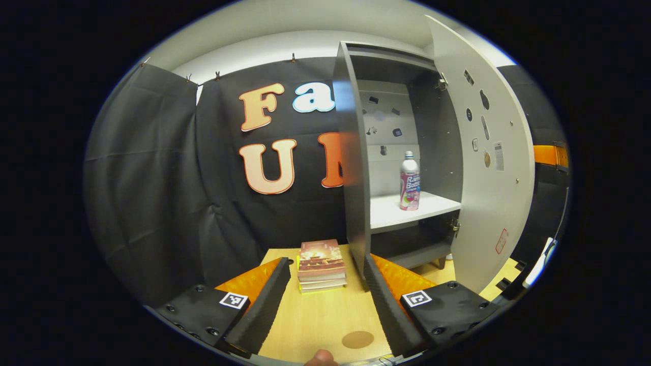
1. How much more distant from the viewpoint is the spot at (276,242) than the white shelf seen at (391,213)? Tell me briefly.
The spot at (276,242) is farther by 45.5 cm.
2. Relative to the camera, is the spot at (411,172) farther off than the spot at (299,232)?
Nope
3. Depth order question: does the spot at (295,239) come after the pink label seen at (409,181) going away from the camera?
Yep
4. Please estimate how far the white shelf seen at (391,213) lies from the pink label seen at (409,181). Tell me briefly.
approx 12.2 cm
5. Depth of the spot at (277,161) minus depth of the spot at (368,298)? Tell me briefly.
Close to 38.9 cm.
